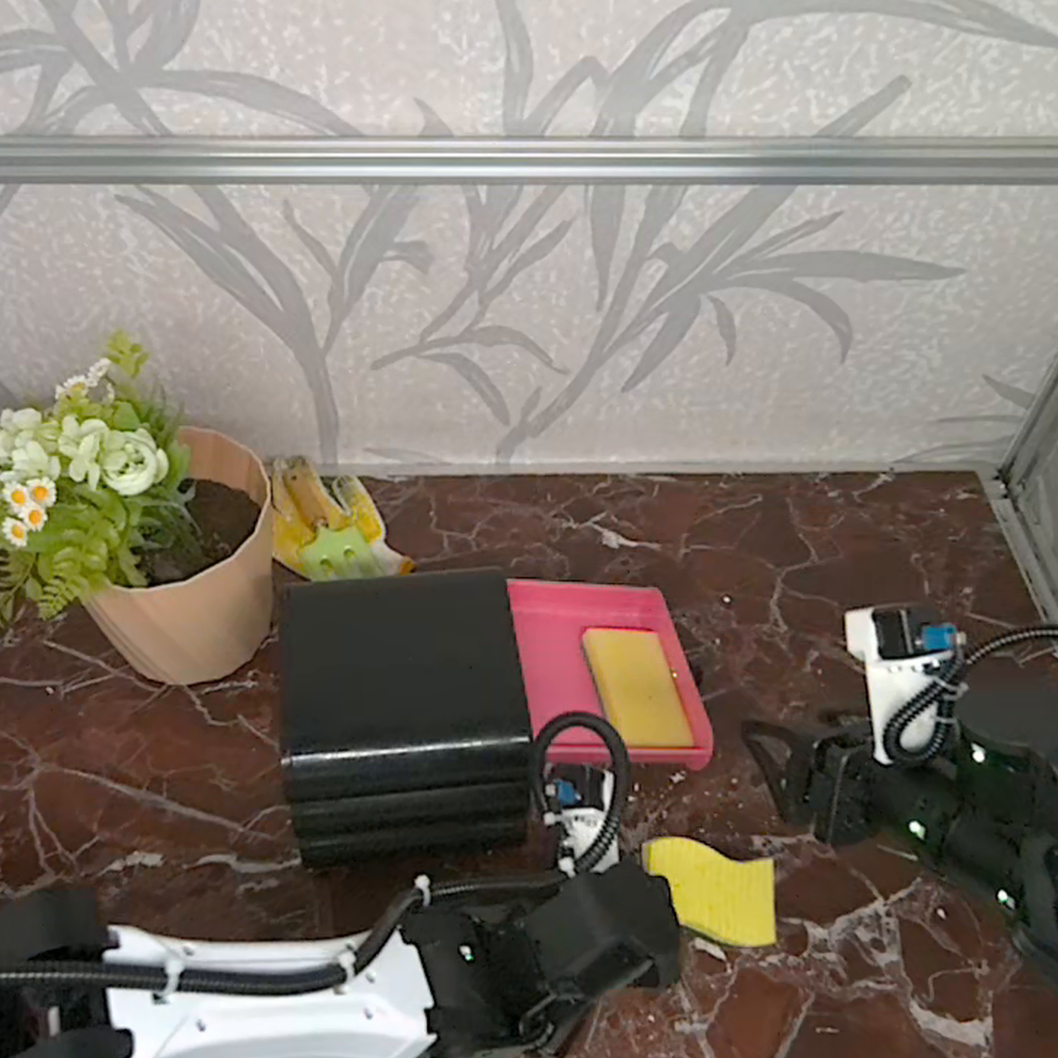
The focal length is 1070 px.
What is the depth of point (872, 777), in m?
0.630
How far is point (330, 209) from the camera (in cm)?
101.8
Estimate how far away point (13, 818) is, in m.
0.962
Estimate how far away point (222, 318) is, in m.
1.115
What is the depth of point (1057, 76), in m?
0.926
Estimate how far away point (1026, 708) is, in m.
0.538
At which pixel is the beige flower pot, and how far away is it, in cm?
(193, 622), 94.3 cm
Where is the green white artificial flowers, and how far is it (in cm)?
(70, 490), 81.3 cm
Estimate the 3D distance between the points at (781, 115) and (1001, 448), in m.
0.524
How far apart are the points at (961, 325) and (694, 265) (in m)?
0.302
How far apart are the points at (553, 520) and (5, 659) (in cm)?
58.8
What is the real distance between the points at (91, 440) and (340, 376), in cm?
41.5
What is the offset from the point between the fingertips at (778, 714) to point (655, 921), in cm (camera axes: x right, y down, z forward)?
-10.7, 9.7, -13.0
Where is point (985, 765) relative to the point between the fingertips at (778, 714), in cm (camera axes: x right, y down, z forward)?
4.6, -0.1, -19.1
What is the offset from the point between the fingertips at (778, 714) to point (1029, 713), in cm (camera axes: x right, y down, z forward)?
6.8, -2.7, -19.2
